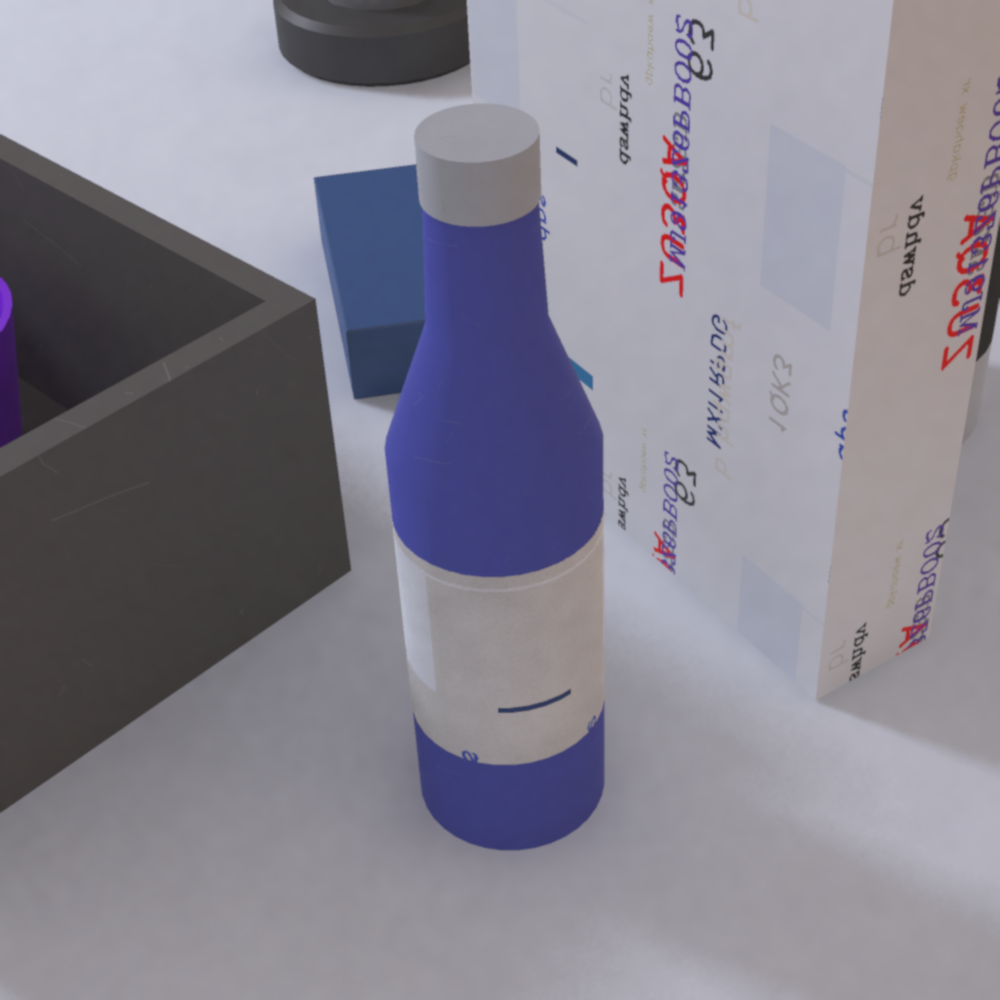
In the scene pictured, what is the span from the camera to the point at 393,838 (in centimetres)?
53.2

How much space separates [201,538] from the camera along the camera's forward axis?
0.562 metres

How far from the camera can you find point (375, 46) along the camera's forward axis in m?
0.924

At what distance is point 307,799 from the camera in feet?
1.791

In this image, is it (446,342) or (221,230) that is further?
(221,230)

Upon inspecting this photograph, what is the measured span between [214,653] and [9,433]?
119 mm

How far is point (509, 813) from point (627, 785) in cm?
4.9

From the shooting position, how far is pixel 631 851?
1.720 ft

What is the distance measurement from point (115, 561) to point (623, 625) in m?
0.180

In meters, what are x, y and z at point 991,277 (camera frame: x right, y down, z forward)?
(0.182, -0.082, 0.625)

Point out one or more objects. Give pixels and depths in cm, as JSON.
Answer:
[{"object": "bottle", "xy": [497, 505], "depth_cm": 43.8}]

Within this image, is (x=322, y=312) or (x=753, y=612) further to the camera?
(x=322, y=312)

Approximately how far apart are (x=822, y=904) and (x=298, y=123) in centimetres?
56.0

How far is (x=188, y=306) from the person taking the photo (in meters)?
0.593

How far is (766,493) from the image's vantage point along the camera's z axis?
546 millimetres

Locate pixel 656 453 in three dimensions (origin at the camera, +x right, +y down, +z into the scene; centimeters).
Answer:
(5.5, -1.6, 59.7)

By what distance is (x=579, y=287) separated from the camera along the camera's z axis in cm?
59.9

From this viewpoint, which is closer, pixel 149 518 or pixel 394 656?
pixel 149 518
